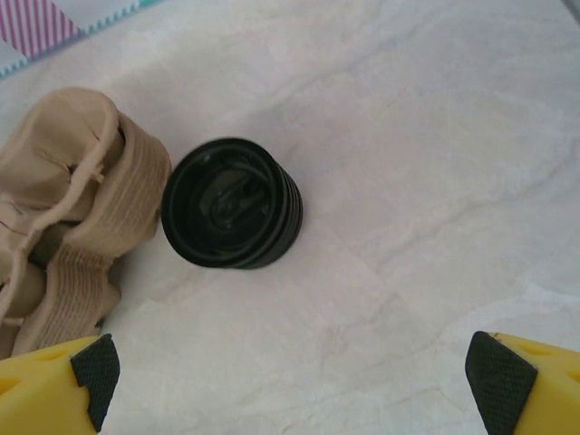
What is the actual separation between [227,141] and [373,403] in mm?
206

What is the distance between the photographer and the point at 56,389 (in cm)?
7.1

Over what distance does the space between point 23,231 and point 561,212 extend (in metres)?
0.359

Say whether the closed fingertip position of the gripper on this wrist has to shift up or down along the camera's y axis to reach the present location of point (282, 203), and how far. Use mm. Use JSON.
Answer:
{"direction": "up", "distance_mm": 45}

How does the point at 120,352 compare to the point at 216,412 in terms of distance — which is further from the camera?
the point at 120,352

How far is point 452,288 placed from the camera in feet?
0.814

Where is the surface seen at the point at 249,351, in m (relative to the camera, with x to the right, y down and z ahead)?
(-0.028, 0.102, 0.274)

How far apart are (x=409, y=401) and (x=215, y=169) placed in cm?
20.8

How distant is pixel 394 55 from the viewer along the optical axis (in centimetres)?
31.1

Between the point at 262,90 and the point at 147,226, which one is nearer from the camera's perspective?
the point at 147,226

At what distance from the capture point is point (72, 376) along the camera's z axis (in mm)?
76

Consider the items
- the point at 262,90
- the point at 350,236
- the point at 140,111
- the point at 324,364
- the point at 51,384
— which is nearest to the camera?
the point at 51,384

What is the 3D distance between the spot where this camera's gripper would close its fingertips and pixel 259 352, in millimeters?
192

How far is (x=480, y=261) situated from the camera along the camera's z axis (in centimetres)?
24.8

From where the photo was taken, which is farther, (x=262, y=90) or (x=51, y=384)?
(x=262, y=90)

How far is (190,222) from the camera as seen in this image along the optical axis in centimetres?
25.5

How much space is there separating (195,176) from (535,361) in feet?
0.743

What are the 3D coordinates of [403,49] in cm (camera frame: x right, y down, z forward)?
(10.4, -14.9, 31.0)

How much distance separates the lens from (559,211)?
0.798ft

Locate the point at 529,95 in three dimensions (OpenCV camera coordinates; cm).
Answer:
(18.7, -9.4, 27.0)

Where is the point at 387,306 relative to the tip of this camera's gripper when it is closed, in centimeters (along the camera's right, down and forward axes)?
(7.2, 2.8, 16.3)

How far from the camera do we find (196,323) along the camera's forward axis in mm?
292

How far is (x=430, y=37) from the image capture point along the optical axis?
1.007 ft

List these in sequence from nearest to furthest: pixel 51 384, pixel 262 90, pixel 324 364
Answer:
pixel 51 384
pixel 324 364
pixel 262 90

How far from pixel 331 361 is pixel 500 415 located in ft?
0.612

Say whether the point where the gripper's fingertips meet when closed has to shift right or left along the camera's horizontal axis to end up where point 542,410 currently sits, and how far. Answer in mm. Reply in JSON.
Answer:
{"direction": "right", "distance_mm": 47}

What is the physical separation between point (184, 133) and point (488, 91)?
270 millimetres
